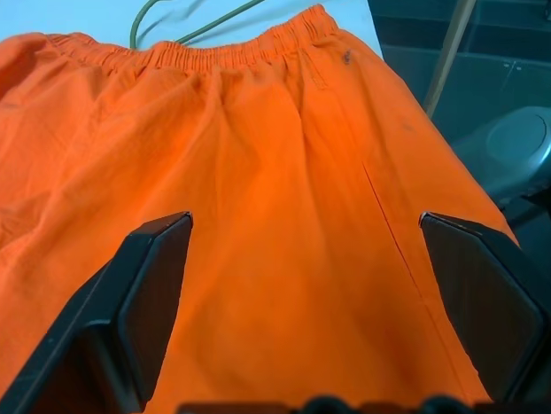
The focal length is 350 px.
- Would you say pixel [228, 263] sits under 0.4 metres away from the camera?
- Yes
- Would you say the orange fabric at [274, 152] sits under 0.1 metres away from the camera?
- No
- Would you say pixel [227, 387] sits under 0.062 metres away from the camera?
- No
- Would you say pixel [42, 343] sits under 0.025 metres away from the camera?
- No
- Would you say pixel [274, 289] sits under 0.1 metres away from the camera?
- No
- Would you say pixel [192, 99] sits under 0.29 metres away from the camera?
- Yes
